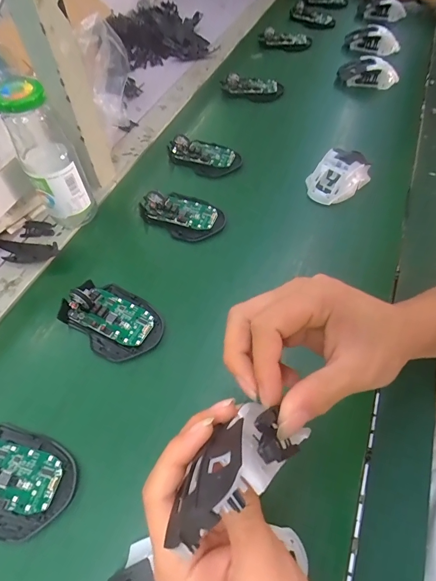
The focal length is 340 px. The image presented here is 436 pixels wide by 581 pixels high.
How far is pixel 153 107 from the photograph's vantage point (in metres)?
0.598

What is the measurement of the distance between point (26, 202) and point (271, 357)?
1.350 feet

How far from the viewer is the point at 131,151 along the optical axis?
53.2 centimetres

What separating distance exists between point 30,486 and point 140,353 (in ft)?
0.465

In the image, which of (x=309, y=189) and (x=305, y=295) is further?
(x=309, y=189)

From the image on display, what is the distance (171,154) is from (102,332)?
30.6 centimetres

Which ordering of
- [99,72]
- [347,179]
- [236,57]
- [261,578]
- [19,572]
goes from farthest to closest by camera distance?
[236,57]
[99,72]
[347,179]
[19,572]
[261,578]

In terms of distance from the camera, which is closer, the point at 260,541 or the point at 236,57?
the point at 260,541

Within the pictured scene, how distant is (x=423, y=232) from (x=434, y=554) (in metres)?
0.370

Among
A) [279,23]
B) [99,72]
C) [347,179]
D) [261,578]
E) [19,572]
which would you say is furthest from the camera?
[279,23]

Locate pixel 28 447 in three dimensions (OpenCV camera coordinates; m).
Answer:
(-0.168, 0.139, 0.299)

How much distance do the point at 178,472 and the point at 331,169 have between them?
1.412ft

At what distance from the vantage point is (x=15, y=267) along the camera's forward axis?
0.413 metres

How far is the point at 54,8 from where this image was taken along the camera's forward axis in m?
0.322

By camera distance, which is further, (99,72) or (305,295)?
(99,72)

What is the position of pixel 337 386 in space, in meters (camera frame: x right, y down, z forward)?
(0.065, 0.052, 0.185)

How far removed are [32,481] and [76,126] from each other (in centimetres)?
37.7

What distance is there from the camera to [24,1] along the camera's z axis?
0.311m

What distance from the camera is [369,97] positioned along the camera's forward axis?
63.9 centimetres

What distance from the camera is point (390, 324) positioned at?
20.2 cm

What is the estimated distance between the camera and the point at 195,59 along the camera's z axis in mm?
699

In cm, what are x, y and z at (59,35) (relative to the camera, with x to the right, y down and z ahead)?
(-15.9, -25.6, 33.8)

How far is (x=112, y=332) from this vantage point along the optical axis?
0.356 meters
